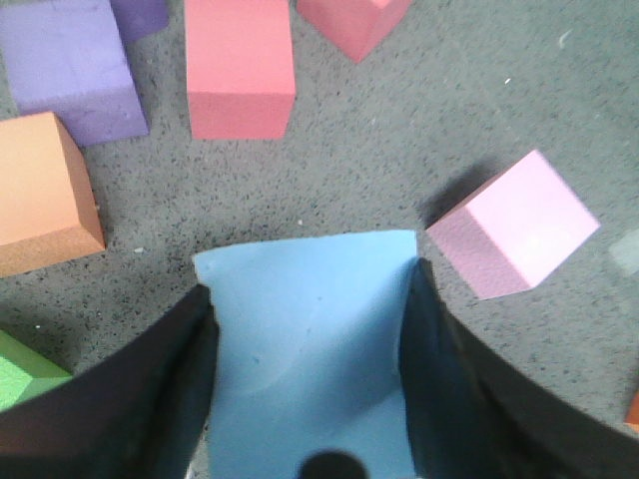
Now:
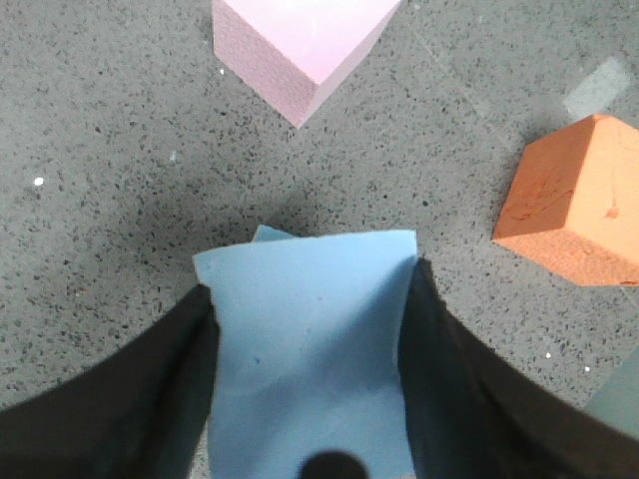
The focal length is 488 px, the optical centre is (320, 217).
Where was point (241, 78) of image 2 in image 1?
[444, 254]
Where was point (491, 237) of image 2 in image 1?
[629, 420]
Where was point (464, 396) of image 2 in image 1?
on the gripper
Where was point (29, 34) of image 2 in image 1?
[300, 198]
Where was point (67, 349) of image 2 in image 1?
hidden
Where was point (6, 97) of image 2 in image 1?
hidden
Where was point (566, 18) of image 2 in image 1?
out of view
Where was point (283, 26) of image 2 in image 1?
[513, 242]
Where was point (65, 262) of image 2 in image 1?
hidden
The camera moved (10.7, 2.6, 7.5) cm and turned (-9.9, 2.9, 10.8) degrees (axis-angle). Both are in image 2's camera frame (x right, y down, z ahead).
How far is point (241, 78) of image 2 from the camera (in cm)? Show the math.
Same point in image 1: (444, 254)
Lens distortion: small
Corrected for the turn = (444, 254) rotated by (9.9, -2.9, -10.8) degrees = (416, 148)
Shift in x = 416 - 241 = 175 px
Pixels from centre = 416 - 320 = 96 px
Depth = (focal length * move right - pixels from centre * move ahead) / shift = (488 * 10.7 - 96 * 7.5) / 175 = (5221.6 - 720) / 175 = 4501.6 / 175 = 25.7 cm
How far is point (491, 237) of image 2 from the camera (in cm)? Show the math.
Same point in image 1: (629, 420)
Lens distortion: small
Corrected for the turn = (629, 420) rotated by (9.9, -2.9, -10.8) degrees = (605, 269)
Shift in x = 605 - 491 = 114 px
Pixels from centre = 605 - 320 = 285 px
Depth = (focal length * move right - pixels from centre * move ahead) / shift = (488 * 10.7 - 285 * 7.5) / 114 = (5221.6 - 2137.5) / 114 = 3084.1 / 114 = 27.1 cm
